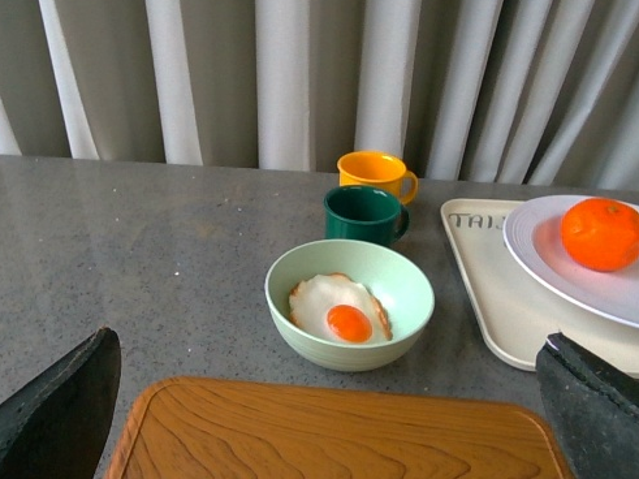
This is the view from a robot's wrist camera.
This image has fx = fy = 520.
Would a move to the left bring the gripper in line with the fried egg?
Nope.

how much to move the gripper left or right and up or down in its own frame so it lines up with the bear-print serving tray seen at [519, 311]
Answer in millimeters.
213 millimetres to the right, 225 millimetres down.

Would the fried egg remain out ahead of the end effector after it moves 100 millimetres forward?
Yep.

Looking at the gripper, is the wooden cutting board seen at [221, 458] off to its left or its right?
Left.

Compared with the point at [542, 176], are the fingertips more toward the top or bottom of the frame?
Bottom.

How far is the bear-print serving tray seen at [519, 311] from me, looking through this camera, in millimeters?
472 millimetres.

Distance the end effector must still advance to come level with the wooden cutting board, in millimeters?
138 millimetres.

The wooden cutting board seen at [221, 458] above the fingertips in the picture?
Nope.

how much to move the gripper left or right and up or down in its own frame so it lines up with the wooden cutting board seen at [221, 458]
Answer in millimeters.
44 millimetres to the left, 218 millimetres down.

